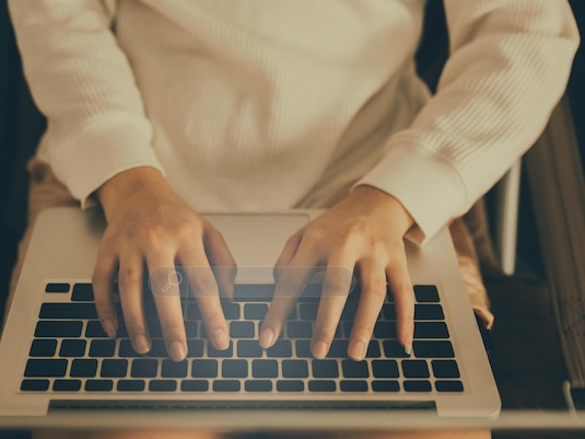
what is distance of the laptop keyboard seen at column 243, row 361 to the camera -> Approximately 71.3 centimeters.
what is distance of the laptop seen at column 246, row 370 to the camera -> Approximately 70.9 centimeters.
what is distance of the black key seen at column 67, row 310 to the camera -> Approximately 74.9 centimeters.
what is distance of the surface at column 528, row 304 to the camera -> Approximately 90.5 centimeters.
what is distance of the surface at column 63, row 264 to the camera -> Approximately 78.6 centimeters.
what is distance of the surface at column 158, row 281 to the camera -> Approximately 74.0 centimeters.
